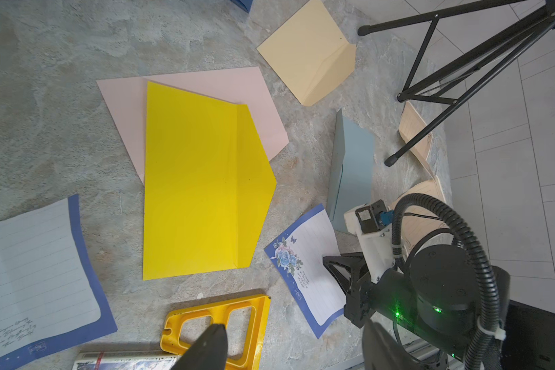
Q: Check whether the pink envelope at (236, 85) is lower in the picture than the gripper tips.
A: no
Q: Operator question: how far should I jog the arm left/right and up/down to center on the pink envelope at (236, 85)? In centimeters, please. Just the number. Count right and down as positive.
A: [-9.1, -7.9]
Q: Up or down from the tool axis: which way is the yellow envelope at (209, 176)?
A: down
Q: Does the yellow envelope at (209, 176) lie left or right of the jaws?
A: left
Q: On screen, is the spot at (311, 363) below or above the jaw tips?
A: below
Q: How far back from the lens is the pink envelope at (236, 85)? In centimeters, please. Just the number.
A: 34.5
